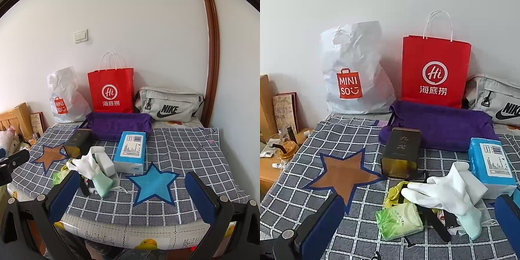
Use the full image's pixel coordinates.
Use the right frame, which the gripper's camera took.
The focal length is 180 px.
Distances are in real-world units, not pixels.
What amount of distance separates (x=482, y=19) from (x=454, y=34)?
0.138 metres

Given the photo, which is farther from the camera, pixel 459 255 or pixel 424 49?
pixel 424 49

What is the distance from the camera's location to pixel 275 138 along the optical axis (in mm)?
765

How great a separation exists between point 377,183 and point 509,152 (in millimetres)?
407

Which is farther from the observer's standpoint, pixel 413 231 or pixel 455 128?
pixel 455 128

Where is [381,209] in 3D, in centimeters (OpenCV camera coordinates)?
(-2.1, 15.6, 33.1)

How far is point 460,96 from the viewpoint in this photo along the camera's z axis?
0.606m

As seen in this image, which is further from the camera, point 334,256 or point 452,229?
point 452,229

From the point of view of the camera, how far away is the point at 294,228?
0.919ft

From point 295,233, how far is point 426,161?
0.408 metres

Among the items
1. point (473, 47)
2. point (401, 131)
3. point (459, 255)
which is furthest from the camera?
point (473, 47)

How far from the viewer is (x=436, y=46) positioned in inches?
20.82

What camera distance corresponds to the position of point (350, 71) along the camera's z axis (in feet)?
1.737

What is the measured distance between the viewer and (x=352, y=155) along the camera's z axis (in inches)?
18.40

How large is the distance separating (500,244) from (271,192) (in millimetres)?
514

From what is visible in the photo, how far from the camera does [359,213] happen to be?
12.71 inches

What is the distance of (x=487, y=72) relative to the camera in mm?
647

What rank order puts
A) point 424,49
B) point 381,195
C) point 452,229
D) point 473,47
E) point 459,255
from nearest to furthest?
point 459,255
point 452,229
point 381,195
point 424,49
point 473,47

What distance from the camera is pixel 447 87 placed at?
595 mm

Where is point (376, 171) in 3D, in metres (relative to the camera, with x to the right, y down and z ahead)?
(-0.034, 0.098, 0.421)

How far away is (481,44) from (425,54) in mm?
263

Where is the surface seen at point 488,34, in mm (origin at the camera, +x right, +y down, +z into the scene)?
(371, -398, 562)

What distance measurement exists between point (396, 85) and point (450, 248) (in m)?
0.630
